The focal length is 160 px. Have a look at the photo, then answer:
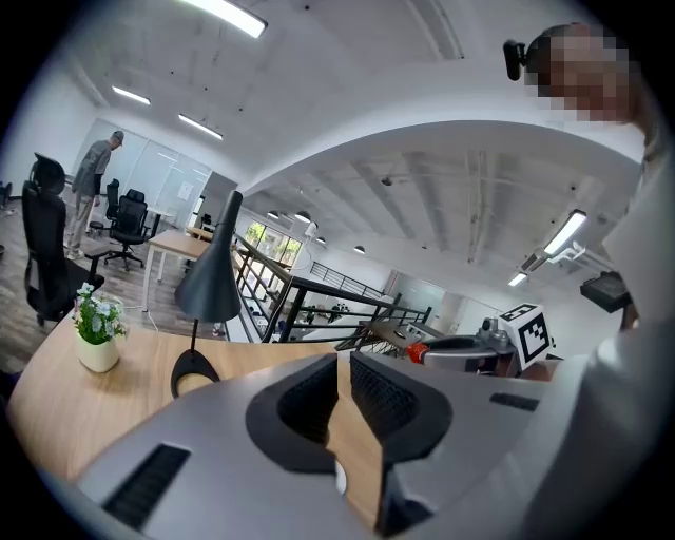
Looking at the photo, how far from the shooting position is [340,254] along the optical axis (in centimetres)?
711.5

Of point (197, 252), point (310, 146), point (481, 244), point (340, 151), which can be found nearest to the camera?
point (340, 151)

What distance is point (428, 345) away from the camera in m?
0.222

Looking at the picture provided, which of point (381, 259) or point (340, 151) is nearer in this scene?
point (340, 151)

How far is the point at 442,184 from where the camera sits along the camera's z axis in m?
2.402

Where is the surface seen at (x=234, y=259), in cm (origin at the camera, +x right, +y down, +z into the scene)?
(-129.8, -14.1, 177.6)

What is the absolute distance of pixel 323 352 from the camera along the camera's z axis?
79.0cm

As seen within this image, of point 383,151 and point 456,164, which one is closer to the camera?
point 383,151

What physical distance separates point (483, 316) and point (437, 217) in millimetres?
3732

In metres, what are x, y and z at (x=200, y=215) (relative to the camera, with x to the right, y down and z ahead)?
(-4.080, -1.650, 3.695)

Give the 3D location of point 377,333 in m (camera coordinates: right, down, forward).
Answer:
(0.442, 0.724, 1.736)

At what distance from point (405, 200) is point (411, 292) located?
3.646 meters

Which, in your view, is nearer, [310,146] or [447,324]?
[310,146]

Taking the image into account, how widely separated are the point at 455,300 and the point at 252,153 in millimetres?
7952

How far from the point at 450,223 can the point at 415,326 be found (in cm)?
265.7

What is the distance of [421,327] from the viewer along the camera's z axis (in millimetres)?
3150

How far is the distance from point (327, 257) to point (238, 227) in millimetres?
3881

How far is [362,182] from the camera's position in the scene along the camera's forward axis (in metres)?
3.642

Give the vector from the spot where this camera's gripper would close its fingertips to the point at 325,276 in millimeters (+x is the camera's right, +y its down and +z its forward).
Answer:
(-612, 203, 7030)

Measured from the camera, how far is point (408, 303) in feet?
18.982

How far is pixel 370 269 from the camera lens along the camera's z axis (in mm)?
6468

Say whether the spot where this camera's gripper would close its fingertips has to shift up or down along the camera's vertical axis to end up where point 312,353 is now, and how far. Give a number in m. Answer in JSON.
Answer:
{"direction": "down", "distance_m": 0.361}

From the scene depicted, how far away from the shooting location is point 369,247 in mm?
6513

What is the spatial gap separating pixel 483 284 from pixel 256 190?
7184 mm

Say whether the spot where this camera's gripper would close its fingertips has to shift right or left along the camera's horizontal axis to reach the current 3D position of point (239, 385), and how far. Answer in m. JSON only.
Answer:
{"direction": "left", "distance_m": 0.058}

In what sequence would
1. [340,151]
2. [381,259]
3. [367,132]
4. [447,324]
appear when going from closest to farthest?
[367,132]
[340,151]
[447,324]
[381,259]

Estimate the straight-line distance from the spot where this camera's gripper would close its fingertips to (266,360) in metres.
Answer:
0.608
